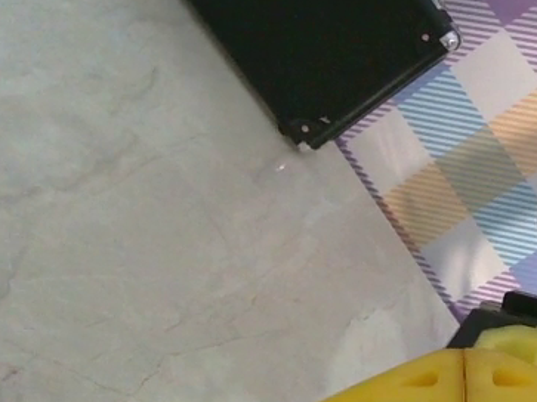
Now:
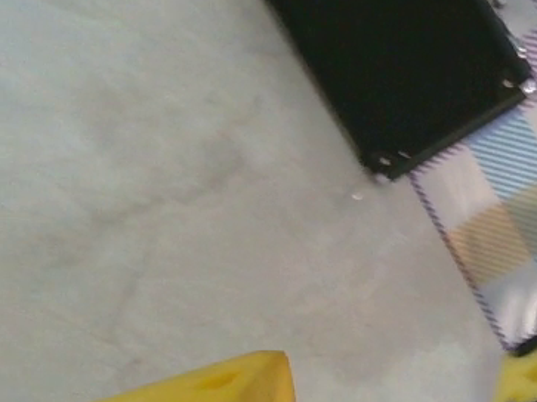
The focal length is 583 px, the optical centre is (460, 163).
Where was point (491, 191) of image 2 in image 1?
[424, 150]
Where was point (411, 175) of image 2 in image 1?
[339, 140]
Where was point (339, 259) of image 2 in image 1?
[260, 235]
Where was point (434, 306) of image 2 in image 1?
[370, 274]
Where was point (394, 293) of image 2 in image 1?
[325, 264]
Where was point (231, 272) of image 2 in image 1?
[130, 261]
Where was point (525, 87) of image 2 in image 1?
[445, 40]
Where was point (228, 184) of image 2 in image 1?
[122, 165]
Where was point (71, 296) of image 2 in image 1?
out of view
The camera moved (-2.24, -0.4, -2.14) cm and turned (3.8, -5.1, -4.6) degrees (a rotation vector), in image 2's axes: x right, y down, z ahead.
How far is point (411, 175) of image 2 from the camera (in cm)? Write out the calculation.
Same point in image 1: (339, 140)
Lens distortion: small
Without the rotation = (339, 140) rotated by (-3.8, 5.1, 4.6) degrees = (393, 171)
Parallax in x = 393 - 411 = -18 px
Pixels from centre = 393 - 460 = -67 px
Depth = (focal length · move right - pixels from centre · move ahead) / parallax = (583 · (-2.24) - (-67) · (-2.14)) / (-18) = (-1305.92 - 143.38) / (-18) = -1449.3 / (-18) = 80.5 cm
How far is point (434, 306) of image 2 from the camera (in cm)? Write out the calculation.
Same point in image 1: (370, 274)
Lens distortion: small
Without the rotation = (370, 274) rotated by (-3.8, 5.1, 4.6) degrees = (411, 308)
Parallax in x = 411 - 434 = -23 px
Pixels from centre = 411 - 460 = -49 px
Depth = (focal length · move right - pixels from centre · move ahead) / parallax = (583 · (-2.24) - (-49) · (-2.14)) / (-23) = (-1305.92 - 104.86) / (-23) = -1410.78 / (-23) = 61.3 cm
